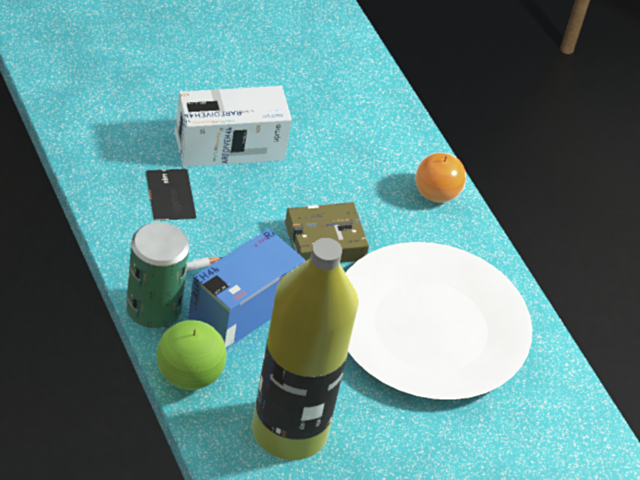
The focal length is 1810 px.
distance from camera to the box at [242, 286]?
Options: 3.96 m | 7.52 m | 2.09 m
Answer: 2.09 m
The spot at pixel [570, 83] nearer to the lens than the can at [157, 275]?
Options: No | Yes
Answer: No
What's the range from the camera to the card at [170, 194]?
Options: 2.27 m | 3.41 m
Answer: 2.27 m
How far do you reckon the can at [157, 275] is from the box at [242, 286]?
Options: 0.10 m | 0.07 m
Answer: 0.10 m
Let me know the depth of the spot at pixel [206, 326].
Options: 12.25 m | 3.73 m | 2.05 m | 6.76 m
Answer: 2.05 m
Find the depth of the spot at pixel [166, 339].
Options: 3.28 m | 2.04 m | 5.27 m
Answer: 2.04 m
Determine the distance from the spot at pixel [160, 445] to the card at [170, 194].
Options: 0.81 m | 0.49 m
Answer: 0.81 m
